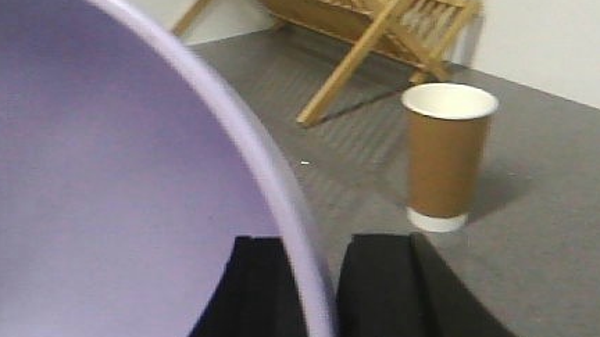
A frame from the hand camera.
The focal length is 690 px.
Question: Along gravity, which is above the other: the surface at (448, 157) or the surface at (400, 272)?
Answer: The surface at (400, 272)

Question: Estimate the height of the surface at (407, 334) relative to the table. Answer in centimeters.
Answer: 31.6cm

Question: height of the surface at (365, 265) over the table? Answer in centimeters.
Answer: 31.4cm

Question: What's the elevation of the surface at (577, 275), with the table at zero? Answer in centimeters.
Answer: 0.0cm

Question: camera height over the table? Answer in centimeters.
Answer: 37.6cm

